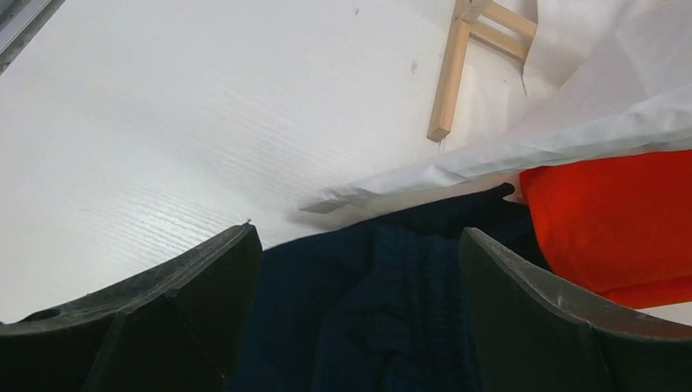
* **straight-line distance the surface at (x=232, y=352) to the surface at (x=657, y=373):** 0.109 m
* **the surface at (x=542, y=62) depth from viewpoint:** 0.422 m
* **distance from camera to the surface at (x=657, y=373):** 0.045 m
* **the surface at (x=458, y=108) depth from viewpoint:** 0.405 m
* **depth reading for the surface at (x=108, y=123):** 0.308 m
